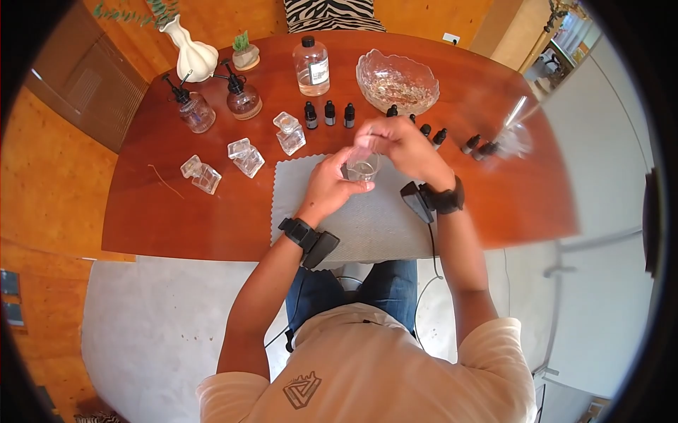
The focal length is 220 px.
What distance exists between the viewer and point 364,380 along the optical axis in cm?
21.3

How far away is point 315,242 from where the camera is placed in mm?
357

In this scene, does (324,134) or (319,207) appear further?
(324,134)

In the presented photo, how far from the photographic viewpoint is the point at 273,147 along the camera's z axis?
44.3 cm

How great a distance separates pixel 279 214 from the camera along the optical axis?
408 mm

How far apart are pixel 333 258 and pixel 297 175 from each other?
0.575ft

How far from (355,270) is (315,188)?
90.1 cm

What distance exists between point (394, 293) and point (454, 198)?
41.2cm

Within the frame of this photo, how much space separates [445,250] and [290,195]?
0.301 meters

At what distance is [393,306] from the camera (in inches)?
22.07

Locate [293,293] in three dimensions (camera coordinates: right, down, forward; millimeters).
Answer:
(-99, 207, 606)

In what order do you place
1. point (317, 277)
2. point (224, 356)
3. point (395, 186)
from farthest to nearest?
point (317, 277) > point (395, 186) > point (224, 356)

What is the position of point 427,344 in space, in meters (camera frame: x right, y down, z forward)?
(0.584, 0.715, 1.027)

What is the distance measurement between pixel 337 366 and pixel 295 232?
8.39 inches

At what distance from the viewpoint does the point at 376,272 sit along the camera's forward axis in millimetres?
692

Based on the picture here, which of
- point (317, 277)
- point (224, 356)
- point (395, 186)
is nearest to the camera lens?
point (224, 356)

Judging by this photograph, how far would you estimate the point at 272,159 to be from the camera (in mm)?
435

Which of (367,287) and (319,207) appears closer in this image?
(319,207)

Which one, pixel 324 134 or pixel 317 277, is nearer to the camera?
pixel 324 134

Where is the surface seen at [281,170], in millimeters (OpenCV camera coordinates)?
(-92, -104, 425)

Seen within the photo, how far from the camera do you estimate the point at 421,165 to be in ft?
0.842

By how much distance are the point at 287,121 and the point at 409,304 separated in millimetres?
566

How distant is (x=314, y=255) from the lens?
35.9 cm
